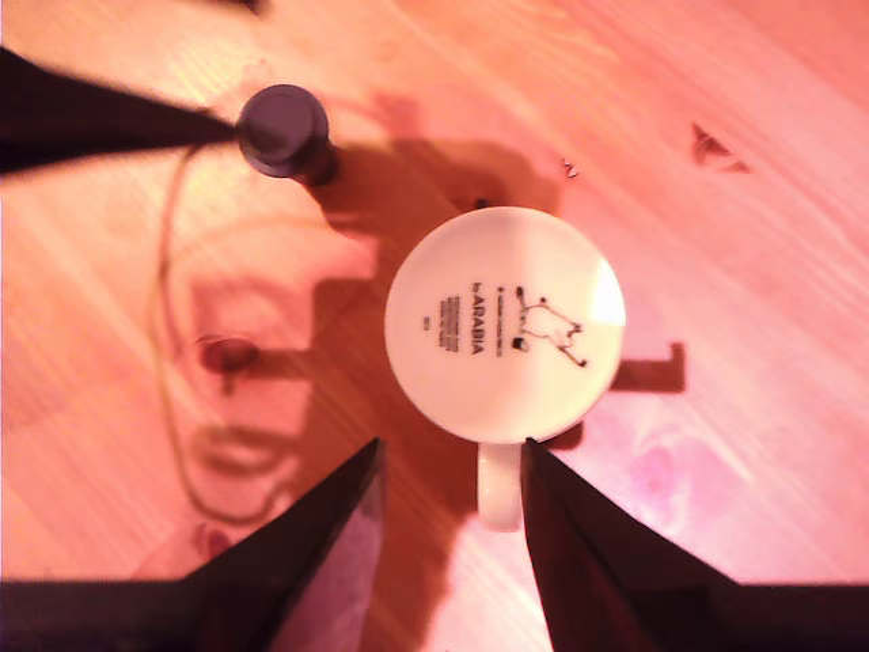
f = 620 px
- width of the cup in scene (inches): 2.7
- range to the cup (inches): 7.1
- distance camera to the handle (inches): 7.3
